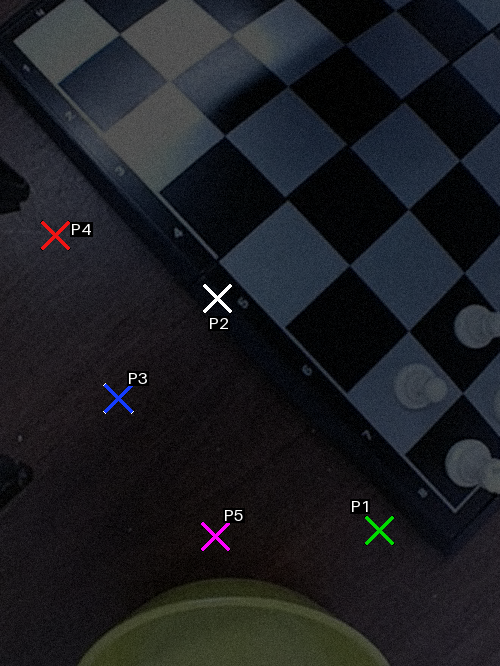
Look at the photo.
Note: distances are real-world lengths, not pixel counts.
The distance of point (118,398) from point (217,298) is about 5.4 centimetres.
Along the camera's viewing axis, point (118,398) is 18.8 centimetres out.
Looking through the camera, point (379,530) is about 19.1 centimetres away.
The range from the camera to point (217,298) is 17.5 centimetres.
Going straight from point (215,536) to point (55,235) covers 13.1 centimetres.
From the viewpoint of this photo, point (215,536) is 18.8 centimetres away.
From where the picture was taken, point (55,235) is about 18.8 centimetres away.
